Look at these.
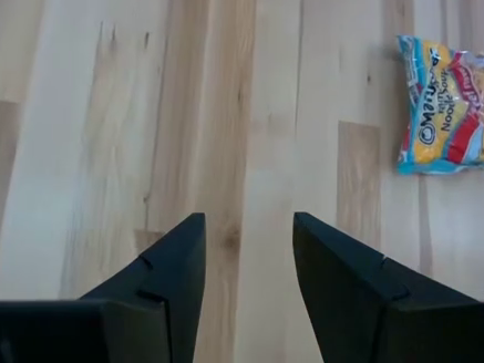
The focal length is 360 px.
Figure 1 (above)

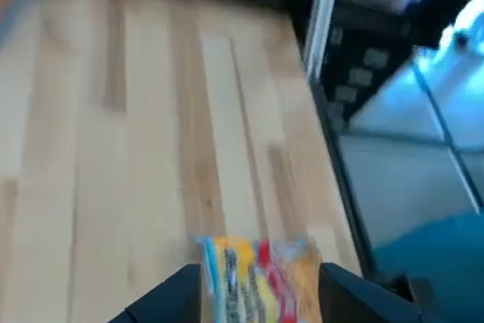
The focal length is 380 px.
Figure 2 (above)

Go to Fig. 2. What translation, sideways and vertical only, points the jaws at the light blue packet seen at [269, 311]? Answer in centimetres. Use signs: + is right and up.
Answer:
2.5, -11.8
